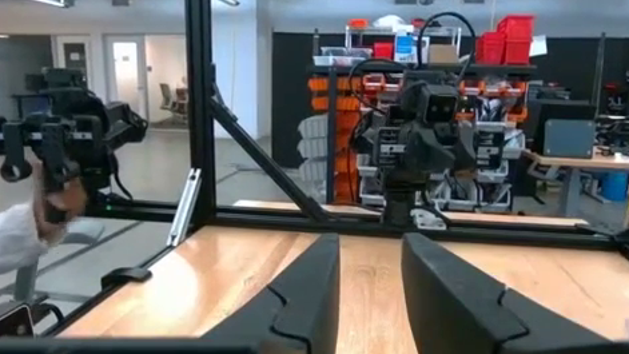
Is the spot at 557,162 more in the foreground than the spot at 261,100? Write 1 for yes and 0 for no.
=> 1
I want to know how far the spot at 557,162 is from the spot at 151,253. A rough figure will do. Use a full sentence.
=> The distance of the spot at 557,162 from the spot at 151,253 is about 2.0 m.
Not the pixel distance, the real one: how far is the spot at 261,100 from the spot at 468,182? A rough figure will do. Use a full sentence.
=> The distance of the spot at 261,100 from the spot at 468,182 is about 3.4 m.
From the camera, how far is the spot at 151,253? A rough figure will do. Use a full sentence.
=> The spot at 151,253 has a depth from the camera of 0.7 m.
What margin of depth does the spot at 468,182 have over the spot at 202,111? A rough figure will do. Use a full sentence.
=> The camera's distance to the spot at 468,182 is greater than its distance to the spot at 202,111 by 1.5 m.
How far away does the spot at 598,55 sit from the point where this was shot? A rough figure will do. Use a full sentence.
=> The distance between the camera and the spot at 598,55 comes out to 4.3 m.
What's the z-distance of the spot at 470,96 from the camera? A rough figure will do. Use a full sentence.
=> The camera depth at the spot at 470,96 is 2.2 m.
